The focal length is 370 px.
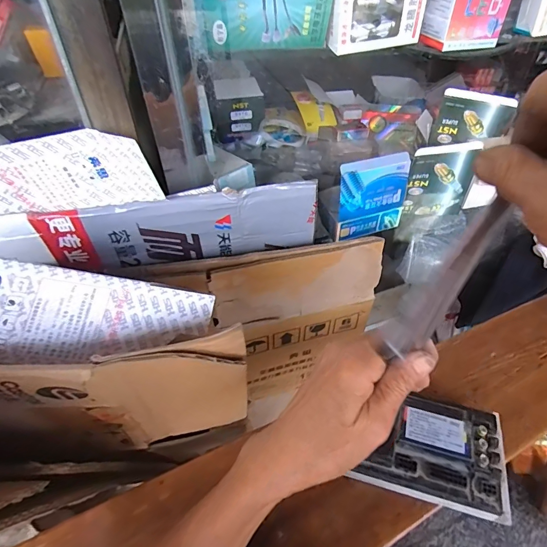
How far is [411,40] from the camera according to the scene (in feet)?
1.318

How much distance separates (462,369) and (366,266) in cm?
18.0

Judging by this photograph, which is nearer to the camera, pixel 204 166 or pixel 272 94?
pixel 204 166

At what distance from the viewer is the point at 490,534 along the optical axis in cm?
68.0

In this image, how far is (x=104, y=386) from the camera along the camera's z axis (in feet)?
1.001

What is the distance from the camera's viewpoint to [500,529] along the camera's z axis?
68.4 centimetres

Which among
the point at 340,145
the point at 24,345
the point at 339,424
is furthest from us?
the point at 340,145

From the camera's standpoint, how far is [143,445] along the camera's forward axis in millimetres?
430

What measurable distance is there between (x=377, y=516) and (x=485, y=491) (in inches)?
4.05

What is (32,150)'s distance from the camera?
0.371 metres

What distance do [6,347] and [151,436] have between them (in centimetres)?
17.2

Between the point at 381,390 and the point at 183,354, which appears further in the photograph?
the point at 183,354

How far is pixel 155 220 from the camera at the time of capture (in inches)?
17.26

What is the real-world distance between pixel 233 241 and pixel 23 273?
0.713ft

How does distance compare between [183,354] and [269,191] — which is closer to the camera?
[183,354]

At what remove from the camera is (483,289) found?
0.763m

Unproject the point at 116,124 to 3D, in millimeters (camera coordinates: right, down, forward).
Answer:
(-155, -154, 385)

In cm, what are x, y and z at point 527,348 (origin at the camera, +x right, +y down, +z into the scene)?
(34.4, 10.0, 46.6)

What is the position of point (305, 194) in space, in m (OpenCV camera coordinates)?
(0.041, -0.099, 0.443)

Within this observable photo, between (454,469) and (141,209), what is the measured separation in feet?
1.352

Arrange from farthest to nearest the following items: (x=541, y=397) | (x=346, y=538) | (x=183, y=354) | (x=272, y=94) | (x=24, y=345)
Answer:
1. (x=272, y=94)
2. (x=541, y=397)
3. (x=346, y=538)
4. (x=24, y=345)
5. (x=183, y=354)

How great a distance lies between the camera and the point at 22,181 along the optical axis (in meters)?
0.396

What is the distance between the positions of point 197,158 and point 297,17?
0.639 feet
